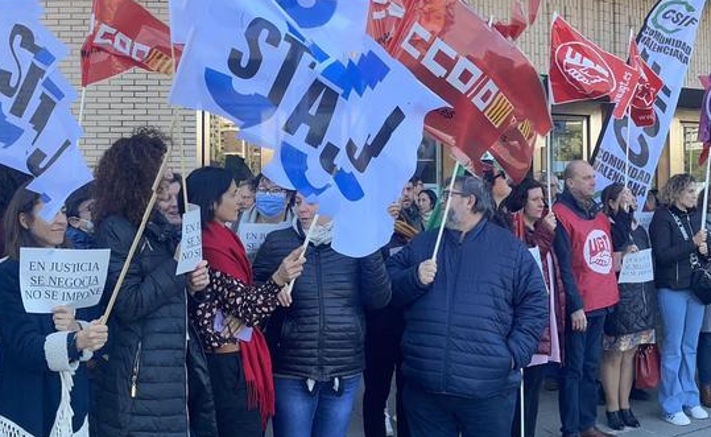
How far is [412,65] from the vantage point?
4519mm

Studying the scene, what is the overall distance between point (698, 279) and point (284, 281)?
410 cm

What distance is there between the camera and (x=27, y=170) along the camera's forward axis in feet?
11.0

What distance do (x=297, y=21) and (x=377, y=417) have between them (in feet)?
9.75

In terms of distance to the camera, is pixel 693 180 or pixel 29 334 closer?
pixel 29 334

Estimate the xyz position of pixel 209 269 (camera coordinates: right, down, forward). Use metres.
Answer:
(-0.67, 0.24, 3.85)

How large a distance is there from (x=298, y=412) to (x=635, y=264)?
133 inches

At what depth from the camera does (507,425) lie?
439 centimetres

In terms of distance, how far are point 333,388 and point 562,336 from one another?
2329 millimetres

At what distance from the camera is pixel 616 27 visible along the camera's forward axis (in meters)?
11.9

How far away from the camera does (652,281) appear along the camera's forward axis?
21.5ft

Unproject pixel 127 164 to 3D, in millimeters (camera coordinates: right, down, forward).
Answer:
(-983, -235, 3638)

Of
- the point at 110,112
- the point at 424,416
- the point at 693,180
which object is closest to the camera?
the point at 424,416

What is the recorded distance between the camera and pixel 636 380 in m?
7.21

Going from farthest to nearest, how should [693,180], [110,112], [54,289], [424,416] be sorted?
1. [110,112]
2. [693,180]
3. [424,416]
4. [54,289]

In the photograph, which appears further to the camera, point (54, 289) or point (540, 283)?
point (540, 283)

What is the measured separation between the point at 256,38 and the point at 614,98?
3783 mm

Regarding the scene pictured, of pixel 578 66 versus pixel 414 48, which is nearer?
pixel 414 48

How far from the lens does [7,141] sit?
329cm

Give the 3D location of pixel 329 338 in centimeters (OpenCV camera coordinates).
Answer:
(-12, 59, 405)

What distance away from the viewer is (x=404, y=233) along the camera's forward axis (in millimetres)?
6039

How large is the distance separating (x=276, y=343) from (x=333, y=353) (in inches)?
11.7

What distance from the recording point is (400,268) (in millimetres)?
4574
